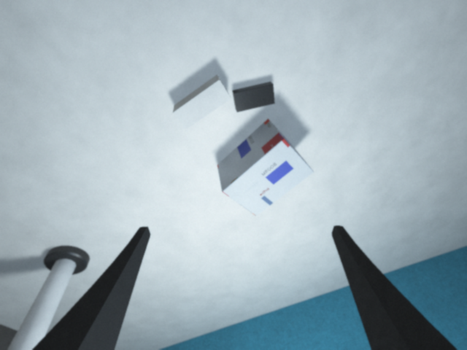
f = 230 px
The gap between the jaw tips and the block at (253, 96) is about 0.295 meters.
To be in line with the block at (201, 102), the fingertips should slide 0.057 meters to the left.
When the box at (262, 169) and pixel (109, 100) are compared by distance to the fingertips, the closer is the box at (262, 169).
The fingertips would draw even with the block at (201, 102) after a forward move of 0.259 meters.
The separation between the fingertips and pixel (168, 110) measures 0.313 meters.
Pixel (237, 50) sits 0.315 meters from the gripper's fingertips.
